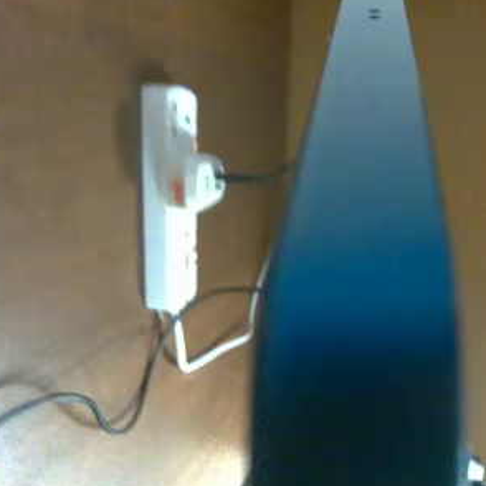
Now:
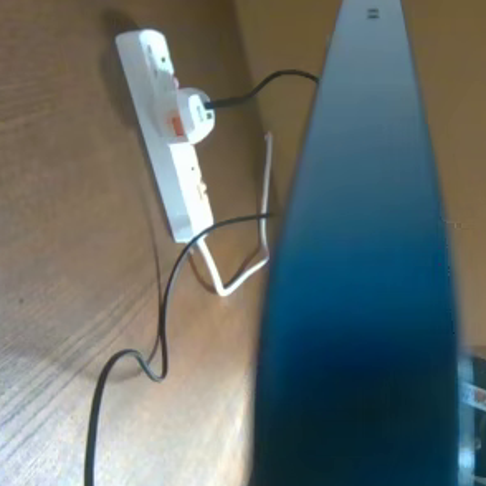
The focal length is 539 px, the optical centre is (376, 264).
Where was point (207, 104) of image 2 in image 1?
[219, 175]
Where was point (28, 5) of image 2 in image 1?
[50, 43]
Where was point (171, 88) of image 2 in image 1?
[187, 150]
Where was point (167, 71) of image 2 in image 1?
[188, 133]
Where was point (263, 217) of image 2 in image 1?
[257, 291]
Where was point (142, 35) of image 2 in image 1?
[171, 91]
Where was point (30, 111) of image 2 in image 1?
[12, 149]
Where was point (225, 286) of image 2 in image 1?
[190, 361]
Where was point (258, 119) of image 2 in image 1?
[278, 198]
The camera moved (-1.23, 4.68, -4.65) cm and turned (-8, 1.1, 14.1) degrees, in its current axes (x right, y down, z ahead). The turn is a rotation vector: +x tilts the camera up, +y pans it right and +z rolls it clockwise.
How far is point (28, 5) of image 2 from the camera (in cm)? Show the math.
Match in image 1: (50, 43)
Lens distortion: too large to triangulate
Depth ≈ 37.7 cm
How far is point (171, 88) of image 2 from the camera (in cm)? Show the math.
Match in image 1: (187, 150)
Lens distortion: small
Without the rotation = (187, 150) rotated by (8, -1.1, -14.1) degrees = (136, 122)
Disparity in x = 136 - 171 = -35 px
Pixels from centre = 136 - 376 = -240 px
Depth = (focal length * move right - pixels from centre * move ahead) / disparity = (539 * (-1.23) - (-240) * (-4.65)) / (-35) = (-662.97 - 1116) / (-35) = -1778.97 / (-35) = 50.8 cm
